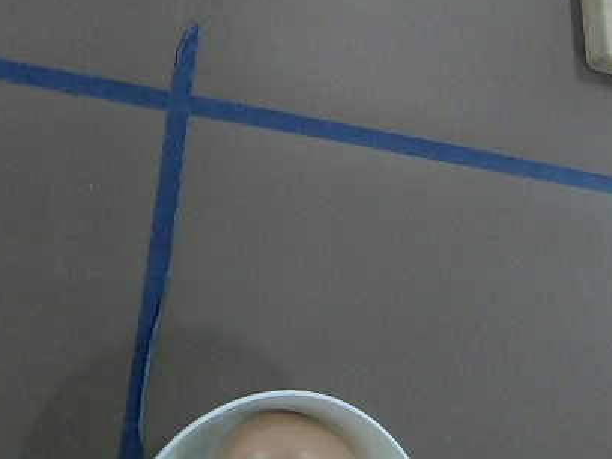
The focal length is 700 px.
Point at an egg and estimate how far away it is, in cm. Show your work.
Location: (275, 447)
Edge pixels: (221, 448), (351, 448)
Size in pixels = 351 - 221 = 130 px
Real size: about 4.9 cm
Distance from the camera = focal length * real size / size in pixels = 700 * 4.9 / 130 = 26.4 cm
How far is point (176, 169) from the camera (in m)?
0.31
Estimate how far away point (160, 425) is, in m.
0.28
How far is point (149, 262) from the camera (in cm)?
29.4
